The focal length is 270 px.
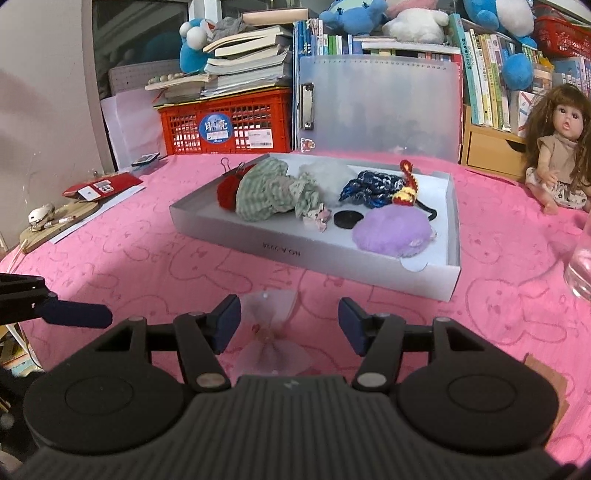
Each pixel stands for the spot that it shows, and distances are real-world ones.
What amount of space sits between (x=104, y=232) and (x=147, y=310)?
0.21 m

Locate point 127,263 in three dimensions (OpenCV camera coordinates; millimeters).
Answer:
(-183, 30, 267)

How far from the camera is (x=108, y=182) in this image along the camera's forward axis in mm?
461

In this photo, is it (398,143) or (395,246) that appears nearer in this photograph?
(395,246)

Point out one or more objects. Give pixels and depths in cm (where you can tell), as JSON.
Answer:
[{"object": "shallow grey box", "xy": [295, 254], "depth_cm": 23.6}, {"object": "purple fluffy ball", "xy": [391, 231], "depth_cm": 22.3}, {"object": "frosted folder", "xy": [380, 107], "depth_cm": 47.4}, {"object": "doll", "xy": [561, 155]}, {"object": "red crate", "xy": [229, 125], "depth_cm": 60.5}, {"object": "green checked cloth", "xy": [265, 196], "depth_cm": 30.2}]

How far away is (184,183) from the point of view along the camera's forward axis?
0.47 metres

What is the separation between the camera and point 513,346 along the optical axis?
140 millimetres

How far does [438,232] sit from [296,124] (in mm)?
404

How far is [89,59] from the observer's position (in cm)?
40.6

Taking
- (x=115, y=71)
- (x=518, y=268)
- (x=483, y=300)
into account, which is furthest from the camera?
(x=115, y=71)

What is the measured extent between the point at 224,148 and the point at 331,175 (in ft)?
1.31

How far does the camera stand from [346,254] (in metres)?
0.21

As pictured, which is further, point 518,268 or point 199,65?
point 199,65

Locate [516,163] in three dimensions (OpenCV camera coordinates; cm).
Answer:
(44.7, -14.4, 40.0)

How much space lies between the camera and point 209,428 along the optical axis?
1.59 inches

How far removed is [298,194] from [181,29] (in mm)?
621

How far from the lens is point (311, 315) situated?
0.20 meters

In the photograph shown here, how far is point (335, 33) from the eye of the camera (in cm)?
47.5
